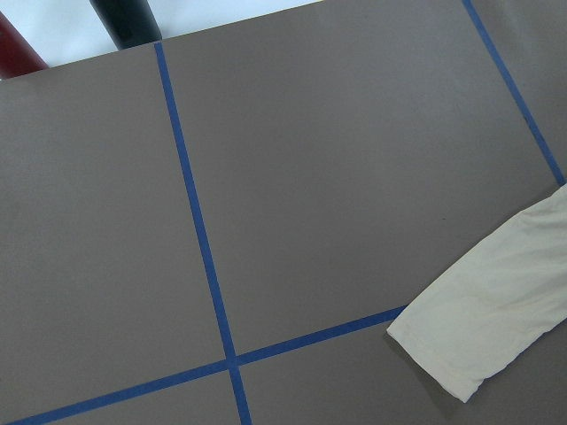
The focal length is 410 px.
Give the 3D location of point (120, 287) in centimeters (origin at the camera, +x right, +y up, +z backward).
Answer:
(-17.0, -7.6, -43.1)

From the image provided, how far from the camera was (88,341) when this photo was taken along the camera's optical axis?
41.6 cm

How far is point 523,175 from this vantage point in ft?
1.51

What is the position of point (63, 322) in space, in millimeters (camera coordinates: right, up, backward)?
(-226, -110, -421)

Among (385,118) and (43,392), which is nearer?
(43,392)

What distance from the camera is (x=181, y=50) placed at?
51.5cm

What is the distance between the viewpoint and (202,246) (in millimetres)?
443

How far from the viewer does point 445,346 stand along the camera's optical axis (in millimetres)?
406

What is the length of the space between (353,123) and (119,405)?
388 millimetres

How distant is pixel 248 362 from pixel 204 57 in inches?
14.32

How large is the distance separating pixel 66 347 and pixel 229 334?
0.17m

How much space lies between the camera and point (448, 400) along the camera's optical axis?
15.56 inches

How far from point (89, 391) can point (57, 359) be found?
0.05 meters

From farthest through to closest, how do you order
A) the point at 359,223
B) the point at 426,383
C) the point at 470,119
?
the point at 470,119, the point at 359,223, the point at 426,383

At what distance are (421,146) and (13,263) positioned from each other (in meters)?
0.47

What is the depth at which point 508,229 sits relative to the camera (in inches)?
17.27

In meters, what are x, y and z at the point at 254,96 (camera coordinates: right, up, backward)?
(-0.035, 0.143, -0.495)

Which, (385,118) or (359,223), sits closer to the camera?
(359,223)

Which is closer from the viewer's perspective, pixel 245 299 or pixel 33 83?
pixel 245 299

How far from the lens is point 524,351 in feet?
1.33

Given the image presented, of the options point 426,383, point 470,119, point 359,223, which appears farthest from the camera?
point 470,119

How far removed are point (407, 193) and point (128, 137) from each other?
326 millimetres

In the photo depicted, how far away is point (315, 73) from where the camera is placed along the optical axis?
0.50 metres
